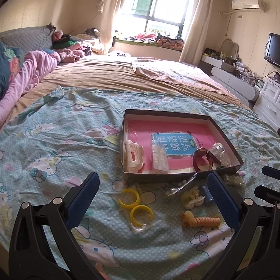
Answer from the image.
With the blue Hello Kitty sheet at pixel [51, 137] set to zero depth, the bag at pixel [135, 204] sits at -12 centimeters.
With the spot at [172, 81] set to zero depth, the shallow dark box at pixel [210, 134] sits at -37 centimeters.
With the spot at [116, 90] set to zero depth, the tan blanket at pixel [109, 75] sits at 16 centimeters.
